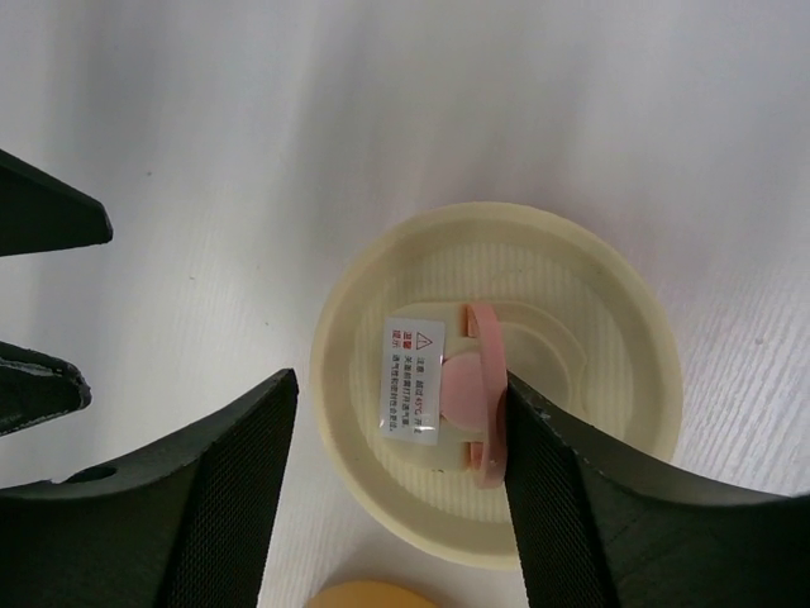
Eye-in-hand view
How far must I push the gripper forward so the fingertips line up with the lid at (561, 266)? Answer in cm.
around 3.1 cm
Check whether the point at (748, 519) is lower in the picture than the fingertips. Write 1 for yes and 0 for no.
1
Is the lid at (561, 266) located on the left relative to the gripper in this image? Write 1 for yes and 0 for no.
0
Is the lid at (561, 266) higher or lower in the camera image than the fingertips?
higher
